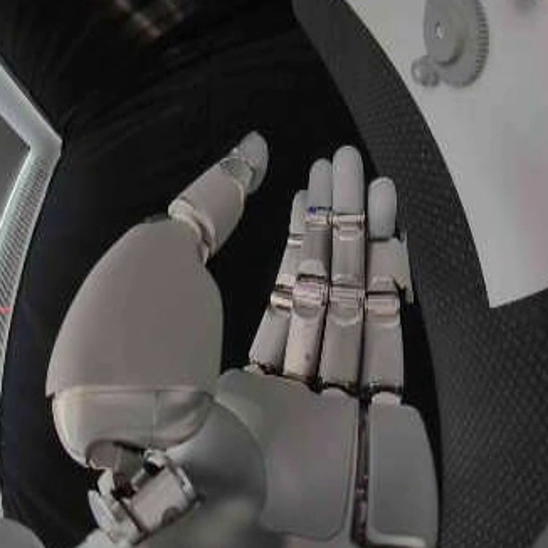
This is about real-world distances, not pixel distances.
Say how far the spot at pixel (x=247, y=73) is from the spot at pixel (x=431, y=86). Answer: About 962 millimetres.
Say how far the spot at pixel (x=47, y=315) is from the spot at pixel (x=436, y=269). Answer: About 1418 millimetres.
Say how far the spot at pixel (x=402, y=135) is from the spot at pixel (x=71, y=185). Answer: About 1536 millimetres.
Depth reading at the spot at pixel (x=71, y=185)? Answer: About 964 millimetres.
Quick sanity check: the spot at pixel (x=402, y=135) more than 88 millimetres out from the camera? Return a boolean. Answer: True
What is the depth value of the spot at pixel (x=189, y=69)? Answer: About 940 millimetres.
